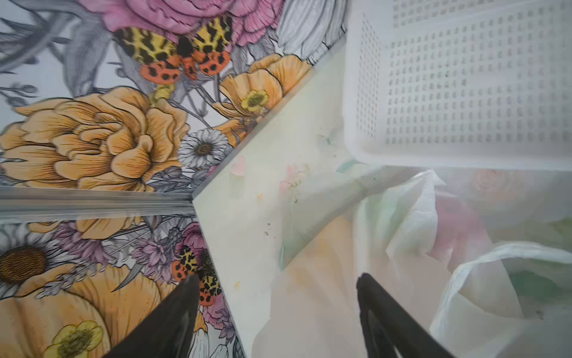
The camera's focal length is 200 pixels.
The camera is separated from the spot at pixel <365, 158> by 26.3 centimeters.
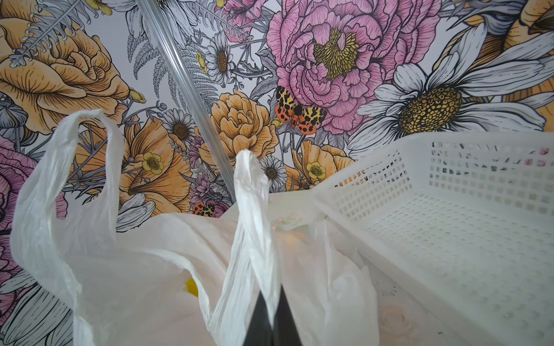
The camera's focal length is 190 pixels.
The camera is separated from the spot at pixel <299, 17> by 43.9 centimeters.
